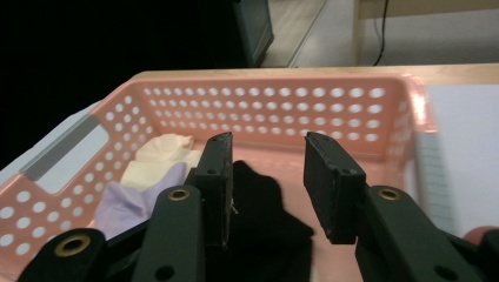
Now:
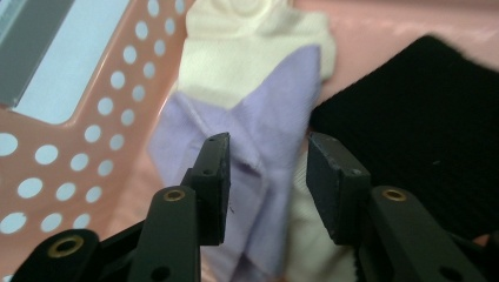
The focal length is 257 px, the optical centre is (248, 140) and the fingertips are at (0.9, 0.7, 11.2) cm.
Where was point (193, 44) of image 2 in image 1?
[134, 163]
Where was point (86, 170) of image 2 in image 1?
[54, 223]
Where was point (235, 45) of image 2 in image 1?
[156, 164]
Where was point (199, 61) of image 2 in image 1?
[134, 171]
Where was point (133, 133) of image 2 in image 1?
[89, 208]
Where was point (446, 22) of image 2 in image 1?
[252, 155]
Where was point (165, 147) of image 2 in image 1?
[103, 215]
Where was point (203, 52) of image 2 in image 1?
[138, 167]
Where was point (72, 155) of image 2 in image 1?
[51, 211]
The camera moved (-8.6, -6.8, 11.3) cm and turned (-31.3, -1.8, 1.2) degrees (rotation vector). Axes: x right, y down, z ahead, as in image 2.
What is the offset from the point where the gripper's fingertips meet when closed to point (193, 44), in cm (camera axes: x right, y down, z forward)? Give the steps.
Same point in image 1: (134, 163)
Lens distortion: small
With the camera's turn undone = (134, 163) rotated by (31.3, 1.8, -1.2) degrees = (131, 17)
Shift in x = 131 - 193 = -62 px
Pixels from centre = 131 - 248 = -117 px
Depth = (focal length * move right - pixels from centre * move ahead) / shift = (257 * (-8.6) - (-117) * 11.3) / (-62) = (-2210.2 - (-1322.1)) / (-62) = -888.1 / (-62) = 14.3 cm
Right of the camera = (x - centre x) * depth / focal length = (193 - 248) * 14.3 / 257 = -3.1 cm
Down from the camera = (y - centre y) * depth / focal length = (44 - 140) * 14.3 / 257 = -5.3 cm
Offset = (right, down, depth) - fingertips = (-3.1, -5.3, 14.3) - (0.9, 0.7, 11.2) = (-4.0, -6.0, 3.1) cm
Between the fingers? no
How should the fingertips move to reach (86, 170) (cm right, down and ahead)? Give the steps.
Same point in image 1: (54, 223)
Lens distortion: small
With the camera's turn undone = (54, 223) rotated by (31.3, 1.8, -1.2) degrees = (71, 82)
Shift in y = 82 - 170 = -88 px
Pixels from centre = 82 - 140 = -58 px
Depth = (focal length * move down - pixels from centre * move ahead) / shift = (257 * (-6.8) - (-58) * 11.3) / (-88) = (-1747.6 - (-655.4)) / (-88) = -1092.2 / (-88) = 12.4 cm
Right of the camera = (x - centre x) * depth / focal length = (86 - 248) * 12.4 / 257 = -7.8 cm
Down from the camera = (y - centre y) * depth / focal length = (170 - 140) * 12.4 / 257 = 1.4 cm
Offset = (right, down, depth) - fingertips = (-7.8, 1.4, 12.4) - (0.9, 0.7, 11.2) = (-8.7, 0.7, 1.2) cm
Between the fingers? no
